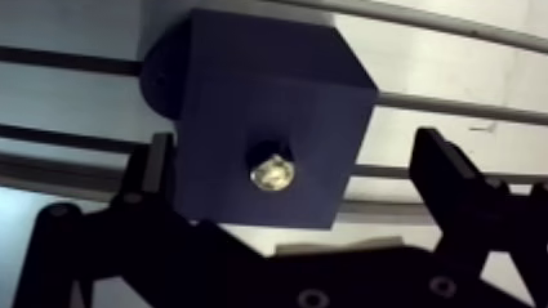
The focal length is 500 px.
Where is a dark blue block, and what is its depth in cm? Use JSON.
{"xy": [267, 75], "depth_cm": 18.3}
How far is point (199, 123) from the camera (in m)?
0.190
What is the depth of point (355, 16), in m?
0.246
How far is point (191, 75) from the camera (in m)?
0.183
